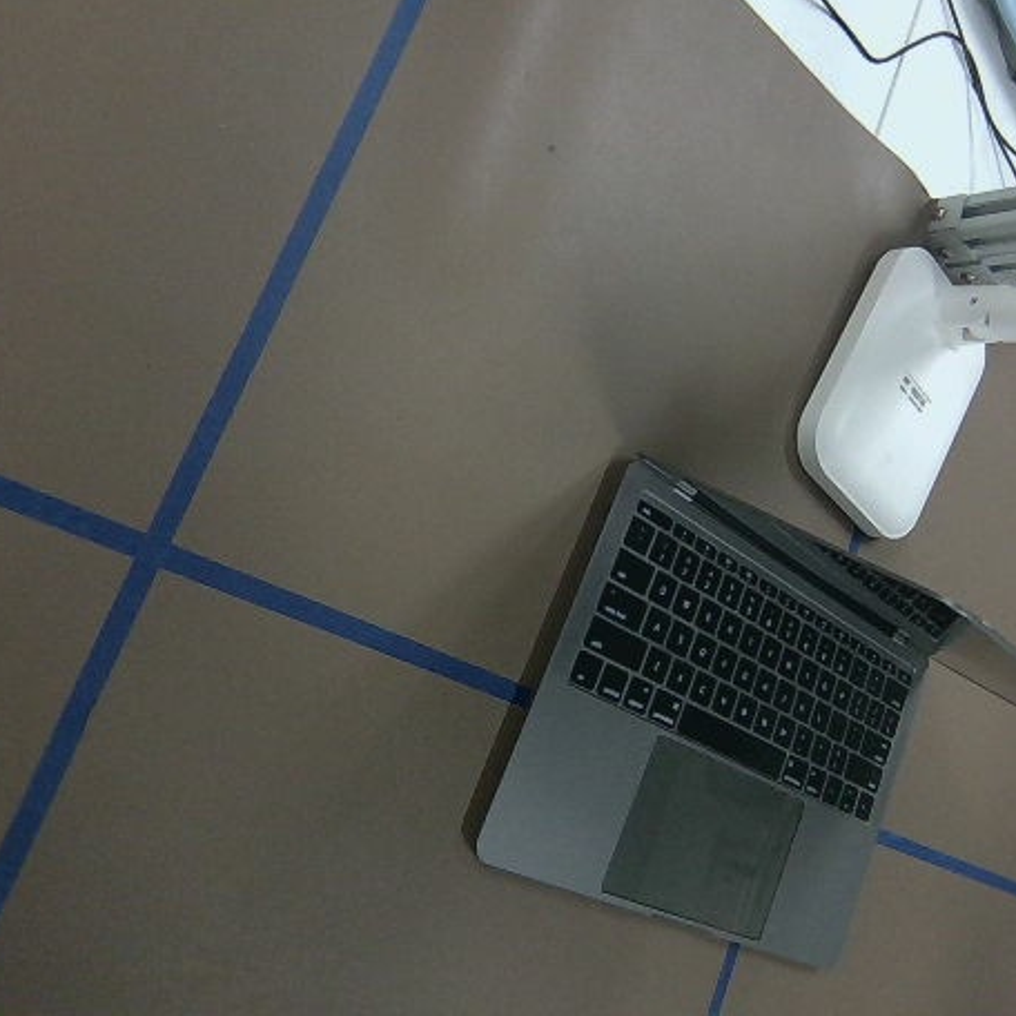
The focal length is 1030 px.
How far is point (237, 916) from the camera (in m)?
0.421
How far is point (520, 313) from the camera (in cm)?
49.3
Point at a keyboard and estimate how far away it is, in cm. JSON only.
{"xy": [700, 647], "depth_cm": 56.5}
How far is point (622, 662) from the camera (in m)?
0.531
